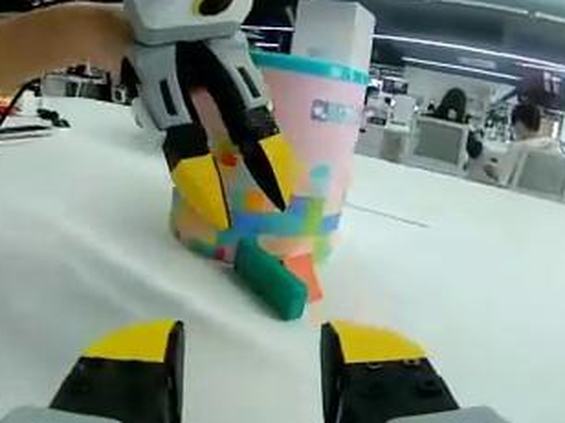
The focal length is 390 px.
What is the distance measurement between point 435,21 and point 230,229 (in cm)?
592.4

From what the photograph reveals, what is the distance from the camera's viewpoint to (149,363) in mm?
84

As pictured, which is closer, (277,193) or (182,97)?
(182,97)

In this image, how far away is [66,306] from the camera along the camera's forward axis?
248mm

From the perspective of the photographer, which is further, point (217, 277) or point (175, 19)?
point (217, 277)

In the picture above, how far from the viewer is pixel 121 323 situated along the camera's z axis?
0.250 metres

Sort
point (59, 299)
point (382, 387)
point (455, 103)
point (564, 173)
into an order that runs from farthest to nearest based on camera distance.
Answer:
point (455, 103) > point (564, 173) > point (59, 299) > point (382, 387)

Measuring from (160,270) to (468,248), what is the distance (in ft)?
1.385

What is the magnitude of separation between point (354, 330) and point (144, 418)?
62 millimetres

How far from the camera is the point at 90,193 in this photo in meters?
0.488

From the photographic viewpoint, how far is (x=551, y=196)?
2.075 metres

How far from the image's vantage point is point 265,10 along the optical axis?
513.8 cm

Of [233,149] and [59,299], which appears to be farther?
[233,149]

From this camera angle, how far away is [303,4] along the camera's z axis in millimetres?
4811

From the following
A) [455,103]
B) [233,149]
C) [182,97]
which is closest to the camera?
[182,97]

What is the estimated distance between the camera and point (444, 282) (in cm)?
39.7

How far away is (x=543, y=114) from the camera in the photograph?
266.2 cm

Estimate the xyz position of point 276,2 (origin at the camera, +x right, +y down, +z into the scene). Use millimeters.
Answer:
(-35, -3047, 5051)

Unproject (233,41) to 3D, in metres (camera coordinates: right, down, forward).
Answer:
(-0.034, -0.124, 0.259)

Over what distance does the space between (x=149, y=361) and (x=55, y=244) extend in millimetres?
311

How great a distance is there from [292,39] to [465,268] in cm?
520.4

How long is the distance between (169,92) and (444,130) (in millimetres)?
2648

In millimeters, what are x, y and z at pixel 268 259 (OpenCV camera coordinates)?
(-11, 41, 330)
